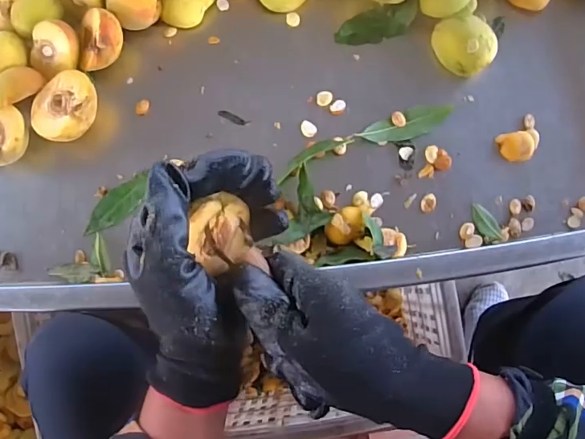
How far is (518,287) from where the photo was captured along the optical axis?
0.83m

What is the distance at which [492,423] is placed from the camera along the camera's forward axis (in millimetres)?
247

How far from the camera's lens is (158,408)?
287 millimetres

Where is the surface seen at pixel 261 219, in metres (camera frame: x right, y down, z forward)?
(-0.019, 0.000, 0.314)

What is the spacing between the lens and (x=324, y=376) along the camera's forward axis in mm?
254

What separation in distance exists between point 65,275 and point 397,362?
0.32 metres

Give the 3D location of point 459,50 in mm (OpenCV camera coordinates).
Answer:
(163, -154, 428)

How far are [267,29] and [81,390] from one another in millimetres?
369

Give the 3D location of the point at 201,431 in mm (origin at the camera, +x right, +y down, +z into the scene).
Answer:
(-54, 137, 295)

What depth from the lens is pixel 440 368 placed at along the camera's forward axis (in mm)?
256

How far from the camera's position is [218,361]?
0.29m

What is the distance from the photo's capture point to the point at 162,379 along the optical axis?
0.938 feet

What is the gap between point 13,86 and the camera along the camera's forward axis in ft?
1.35

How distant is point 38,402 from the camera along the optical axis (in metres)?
0.33
